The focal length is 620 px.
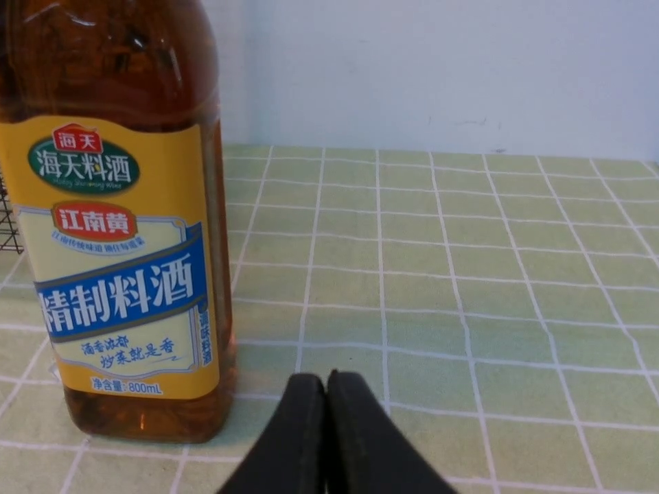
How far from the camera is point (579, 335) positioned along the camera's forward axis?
1.228ft

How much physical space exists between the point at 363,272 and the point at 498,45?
25.0cm

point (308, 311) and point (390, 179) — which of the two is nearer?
point (308, 311)

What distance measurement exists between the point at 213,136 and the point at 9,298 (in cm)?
22.5

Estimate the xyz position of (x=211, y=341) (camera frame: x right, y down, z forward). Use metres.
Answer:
(-0.051, 0.041, 0.268)

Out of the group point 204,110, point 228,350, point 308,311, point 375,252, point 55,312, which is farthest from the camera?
point 375,252

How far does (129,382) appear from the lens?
0.272 m

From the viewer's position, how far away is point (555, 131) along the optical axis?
577 millimetres

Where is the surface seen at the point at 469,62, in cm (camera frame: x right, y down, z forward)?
(12.0, -15.8, 54.4)

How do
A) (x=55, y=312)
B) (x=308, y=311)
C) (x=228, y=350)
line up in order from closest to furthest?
(x=55, y=312) → (x=228, y=350) → (x=308, y=311)

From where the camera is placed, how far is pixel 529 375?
0.344m

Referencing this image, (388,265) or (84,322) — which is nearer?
(84,322)

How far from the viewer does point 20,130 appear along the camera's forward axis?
0.678ft

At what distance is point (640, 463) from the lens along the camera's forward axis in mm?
298

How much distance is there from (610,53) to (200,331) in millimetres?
445

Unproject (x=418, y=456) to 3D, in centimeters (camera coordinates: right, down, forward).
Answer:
(1.2, 2.9, 8.5)

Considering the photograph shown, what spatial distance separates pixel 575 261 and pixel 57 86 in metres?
0.360

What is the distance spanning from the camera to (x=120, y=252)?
233mm

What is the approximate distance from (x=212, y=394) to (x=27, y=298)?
0.171 metres

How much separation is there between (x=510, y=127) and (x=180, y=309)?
0.418 meters

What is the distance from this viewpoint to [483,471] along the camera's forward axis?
29.1 cm

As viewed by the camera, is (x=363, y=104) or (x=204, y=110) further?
(x=363, y=104)

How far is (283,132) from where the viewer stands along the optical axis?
0.586 m
